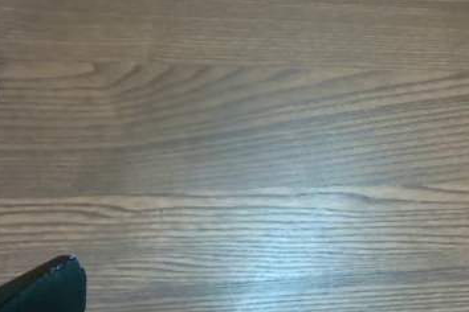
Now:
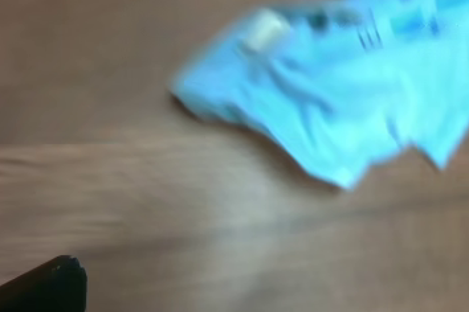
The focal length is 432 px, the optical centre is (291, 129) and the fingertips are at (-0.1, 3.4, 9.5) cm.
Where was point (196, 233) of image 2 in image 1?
[254, 279]
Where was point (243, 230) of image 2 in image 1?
[294, 280]
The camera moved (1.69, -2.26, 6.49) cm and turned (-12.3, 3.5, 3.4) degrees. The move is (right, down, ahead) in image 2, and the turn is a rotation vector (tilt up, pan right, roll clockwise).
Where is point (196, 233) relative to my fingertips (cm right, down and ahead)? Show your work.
In image 1: (254, 279)
Lens distortion: small
Without the rotation = (254, 279) rotated by (12.3, -3.5, -3.4) degrees = (236, 184)
Shift in y = 184 - 233 = -49 px
Pixels from centre = 184 - 129 = 55 px
Depth = (focal length · move down - pixels from centre · move ahead) / shift = (432 · (-2.26) - 55 · 6.49) / (-49) = (-976.32 - 356.95) / (-49) = -1333.27 / (-49) = 27.2 cm
Right of the camera = (x - centre x) · depth / focal length = (196 - 291) · 27.2 / 432 = -6.0 cm
Down from the camera = (y - centre y) · depth / focal length = (233 - 129) · 27.2 / 432 = 6.5 cm
From the fingertips = (right, down, depth) - fingertips = (-6.0, 6.5, 27.2) - (-0.1, 3.4, 9.5) = (-5.9, 3.1, 17.7) cm
Would closing now pinch that exact spot? no
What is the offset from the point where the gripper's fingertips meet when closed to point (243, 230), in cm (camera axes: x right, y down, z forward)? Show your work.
In image 1: (294, 280)
Lens distortion: small
Without the rotation = (294, 280) rotated by (12.3, -3.5, -3.4) degrees = (274, 182)
Shift in y = 182 - 230 = -48 px
Pixels from centre = 182 - 129 = 53 px
Depth = (focal length · move down - pixels from centre · move ahead) / shift = (432 · (-2.26) - 53 · 6.49) / (-48) = (-976.32 - 343.97) / (-48) = -1320.29 / (-48) = 27.5 cm
Right of the camera = (x - centre x) · depth / focal length = (243 - 291) · 27.5 / 432 = -3.1 cm
Down from the camera = (y - centre y) · depth / focal length = (230 - 129) · 27.5 / 432 = 6.4 cm
From the fingertips = (right, down, depth) - fingertips = (-3.1, 6.4, 27.5) - (-0.1, 3.4, 9.5) = (-3.0, 3.0, 18.0) cm
Would closing now pinch that exact spot? no
